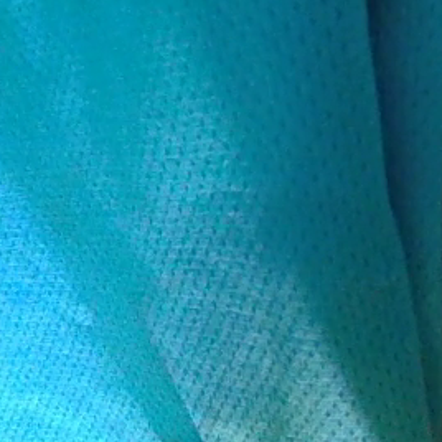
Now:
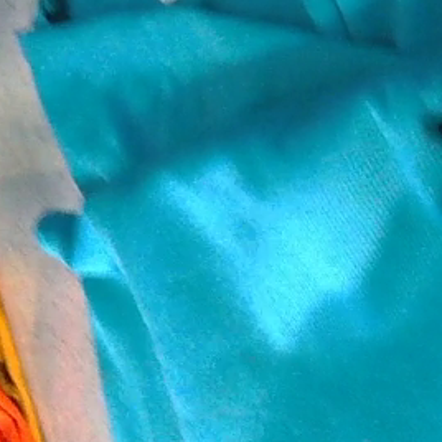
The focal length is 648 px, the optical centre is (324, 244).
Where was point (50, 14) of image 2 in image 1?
out of view
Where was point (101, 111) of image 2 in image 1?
out of view
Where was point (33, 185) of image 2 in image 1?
out of view
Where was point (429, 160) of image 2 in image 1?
out of view
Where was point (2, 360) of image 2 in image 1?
out of view
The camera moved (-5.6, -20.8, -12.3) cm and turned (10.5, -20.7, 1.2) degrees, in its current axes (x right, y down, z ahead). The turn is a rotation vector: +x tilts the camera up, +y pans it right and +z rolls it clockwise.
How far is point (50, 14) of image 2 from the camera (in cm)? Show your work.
Match in image 1: out of view, so can't triangulate
Depth by eye ≈ 25.1 cm
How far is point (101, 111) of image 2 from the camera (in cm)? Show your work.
Match in image 1: out of view, so can't triangulate
Depth by eye ≈ 24.2 cm
